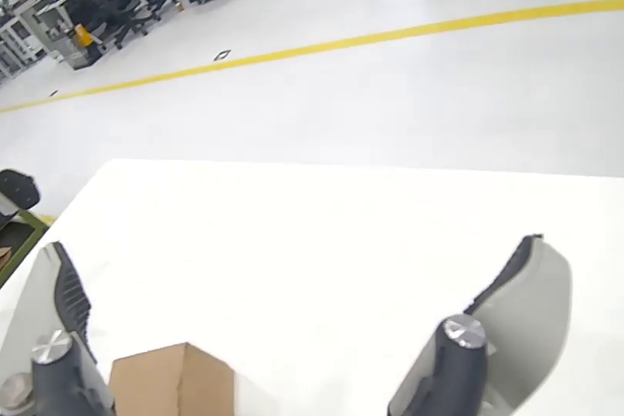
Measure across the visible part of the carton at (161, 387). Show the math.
Real size ~ 11.5 cm
Endpoints: (111, 372), (234, 411)
Size in the image = sqrt((234 - 111)**2 + (411 - 372)**2) = 129 px
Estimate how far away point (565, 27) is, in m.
1.323
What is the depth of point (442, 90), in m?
1.392
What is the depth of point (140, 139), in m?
2.219
